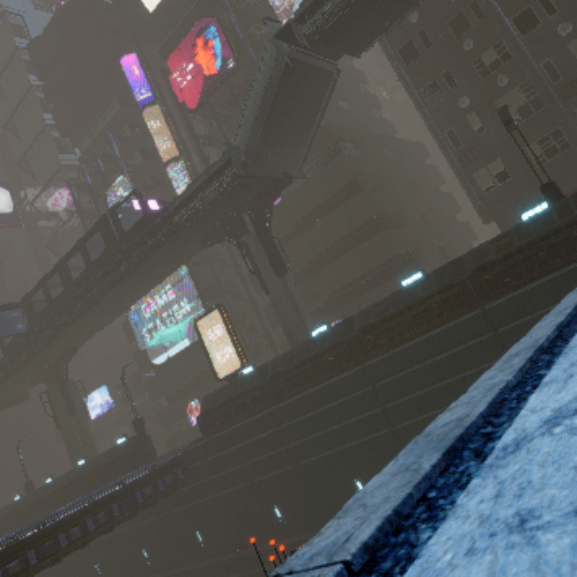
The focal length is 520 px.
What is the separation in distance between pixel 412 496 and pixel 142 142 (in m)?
51.6

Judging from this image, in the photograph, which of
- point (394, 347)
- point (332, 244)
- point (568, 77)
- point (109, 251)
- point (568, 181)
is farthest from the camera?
point (332, 244)

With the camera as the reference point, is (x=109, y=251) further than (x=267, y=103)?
Yes

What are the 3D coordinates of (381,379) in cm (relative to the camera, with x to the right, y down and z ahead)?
(403, 377, 2266)

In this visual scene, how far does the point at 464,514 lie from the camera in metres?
1.27

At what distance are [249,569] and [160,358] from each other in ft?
74.8

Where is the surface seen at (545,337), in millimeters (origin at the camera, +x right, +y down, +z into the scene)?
(1477, 267, 2944)

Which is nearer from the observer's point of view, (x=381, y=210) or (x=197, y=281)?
(x=381, y=210)

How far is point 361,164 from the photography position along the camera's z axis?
116 feet

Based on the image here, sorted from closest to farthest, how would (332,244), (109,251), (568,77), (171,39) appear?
(568,77)
(109,251)
(332,244)
(171,39)

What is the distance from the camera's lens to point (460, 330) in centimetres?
1988

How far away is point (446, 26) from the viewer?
95.1 feet

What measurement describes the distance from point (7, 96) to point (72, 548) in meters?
64.0

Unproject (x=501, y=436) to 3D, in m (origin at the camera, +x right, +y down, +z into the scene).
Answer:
(0.70, 0.47, 1.73)

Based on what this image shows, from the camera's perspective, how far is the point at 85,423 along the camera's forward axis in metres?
46.4

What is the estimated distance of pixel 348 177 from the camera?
34.8m

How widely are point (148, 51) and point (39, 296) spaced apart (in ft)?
117

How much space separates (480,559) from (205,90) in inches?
1620

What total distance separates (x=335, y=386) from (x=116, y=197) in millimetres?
31633

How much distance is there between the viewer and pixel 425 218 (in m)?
40.8

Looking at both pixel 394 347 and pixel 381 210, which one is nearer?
pixel 394 347

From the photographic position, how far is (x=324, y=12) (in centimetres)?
2215

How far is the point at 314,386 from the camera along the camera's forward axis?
993 inches
